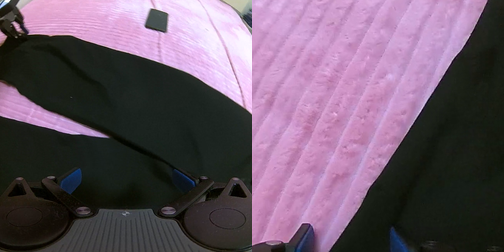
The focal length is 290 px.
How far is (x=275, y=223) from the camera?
13.8cm

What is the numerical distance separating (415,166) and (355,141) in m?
0.033

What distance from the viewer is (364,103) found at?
15.6 cm

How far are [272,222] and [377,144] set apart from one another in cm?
6.8

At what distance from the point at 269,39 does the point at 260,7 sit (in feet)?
0.101

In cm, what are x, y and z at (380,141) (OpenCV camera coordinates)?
(0.1, 0.8, 15.0)

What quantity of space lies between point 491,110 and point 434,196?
54 millimetres

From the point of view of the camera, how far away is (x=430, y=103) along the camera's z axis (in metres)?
0.154

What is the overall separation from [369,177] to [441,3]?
11.8 cm

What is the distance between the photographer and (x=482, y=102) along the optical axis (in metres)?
0.148

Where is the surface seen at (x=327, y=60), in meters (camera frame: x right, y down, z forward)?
(-0.028, -0.038, 0.163)

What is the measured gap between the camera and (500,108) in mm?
145

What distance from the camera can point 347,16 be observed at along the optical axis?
6.77 inches

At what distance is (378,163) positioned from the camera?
0.147 meters

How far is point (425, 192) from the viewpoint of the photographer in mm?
138

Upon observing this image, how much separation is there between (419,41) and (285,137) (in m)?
0.093

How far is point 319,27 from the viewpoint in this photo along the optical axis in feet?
0.558

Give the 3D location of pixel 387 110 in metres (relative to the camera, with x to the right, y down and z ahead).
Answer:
(0.005, -0.008, 0.154)
